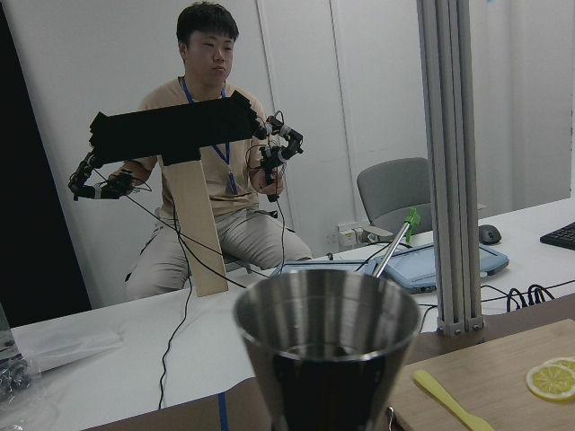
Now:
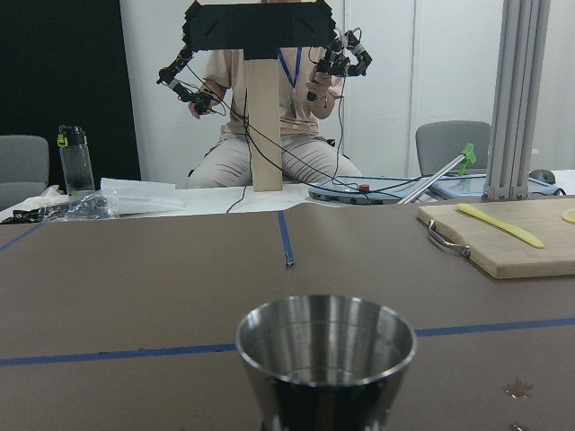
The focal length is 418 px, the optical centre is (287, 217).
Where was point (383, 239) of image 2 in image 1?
out of view
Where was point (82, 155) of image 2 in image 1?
out of view
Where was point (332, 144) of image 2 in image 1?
[275, 215]
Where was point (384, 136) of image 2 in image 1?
[327, 177]
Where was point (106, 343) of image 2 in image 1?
out of view
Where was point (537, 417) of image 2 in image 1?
out of view
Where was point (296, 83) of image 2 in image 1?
[229, 160]
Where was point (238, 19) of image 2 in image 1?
[150, 126]
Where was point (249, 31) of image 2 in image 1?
[164, 137]
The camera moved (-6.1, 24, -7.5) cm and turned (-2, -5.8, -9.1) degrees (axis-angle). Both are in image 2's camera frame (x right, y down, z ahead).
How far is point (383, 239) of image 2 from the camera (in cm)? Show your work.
Same point in image 1: out of view, so can't triangulate
Depth ≈ 57.2 cm
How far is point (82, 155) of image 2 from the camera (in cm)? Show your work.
Same point in image 1: out of view, so can't triangulate
Depth ≈ 110.4 cm
